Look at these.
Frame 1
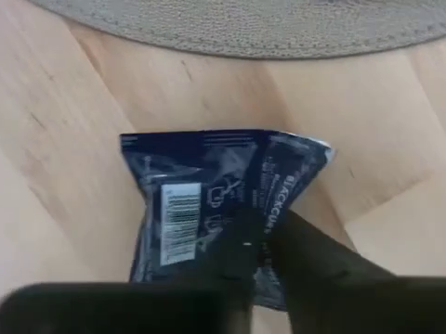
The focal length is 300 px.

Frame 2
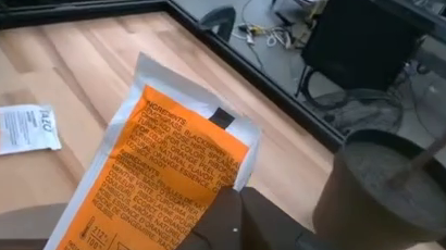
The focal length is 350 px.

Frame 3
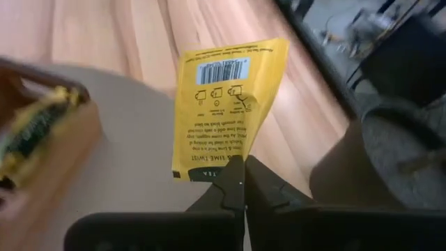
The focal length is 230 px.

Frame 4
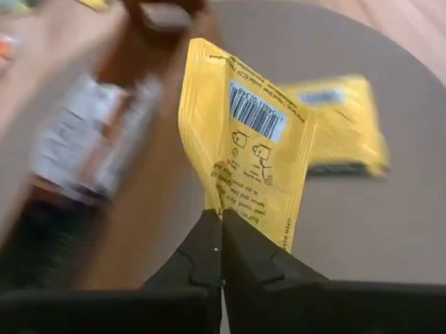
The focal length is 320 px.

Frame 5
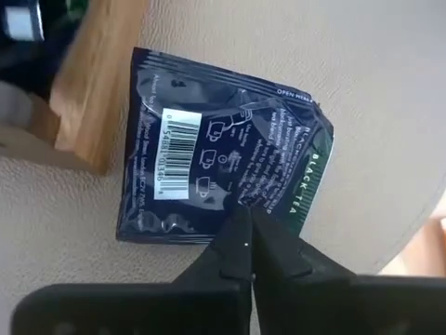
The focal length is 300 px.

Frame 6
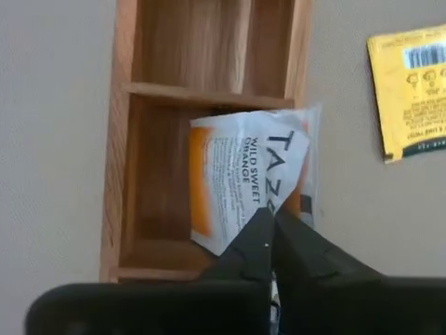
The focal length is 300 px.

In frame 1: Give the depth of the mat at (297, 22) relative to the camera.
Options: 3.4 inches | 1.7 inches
3.4 inches
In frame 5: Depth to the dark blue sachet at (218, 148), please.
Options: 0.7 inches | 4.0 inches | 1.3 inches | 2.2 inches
4.0 inches
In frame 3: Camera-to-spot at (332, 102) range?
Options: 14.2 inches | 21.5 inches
14.2 inches
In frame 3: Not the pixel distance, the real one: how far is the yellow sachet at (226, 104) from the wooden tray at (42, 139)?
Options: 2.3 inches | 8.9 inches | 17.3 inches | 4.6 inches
4.6 inches
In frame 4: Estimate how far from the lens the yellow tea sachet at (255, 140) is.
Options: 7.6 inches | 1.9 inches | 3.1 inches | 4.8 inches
4.8 inches
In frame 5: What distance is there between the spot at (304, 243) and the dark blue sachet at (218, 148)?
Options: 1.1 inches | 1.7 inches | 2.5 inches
1.7 inches
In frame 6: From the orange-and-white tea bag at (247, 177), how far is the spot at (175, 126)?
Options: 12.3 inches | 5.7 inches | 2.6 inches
2.6 inches
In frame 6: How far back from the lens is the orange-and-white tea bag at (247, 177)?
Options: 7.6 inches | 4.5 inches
4.5 inches
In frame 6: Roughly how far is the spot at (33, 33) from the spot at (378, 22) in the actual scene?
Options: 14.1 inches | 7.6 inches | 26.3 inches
7.6 inches
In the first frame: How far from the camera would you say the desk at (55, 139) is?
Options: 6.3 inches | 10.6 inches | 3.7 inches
3.7 inches
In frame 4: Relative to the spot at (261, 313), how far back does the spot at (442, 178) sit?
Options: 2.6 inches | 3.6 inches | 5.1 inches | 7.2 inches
5.1 inches
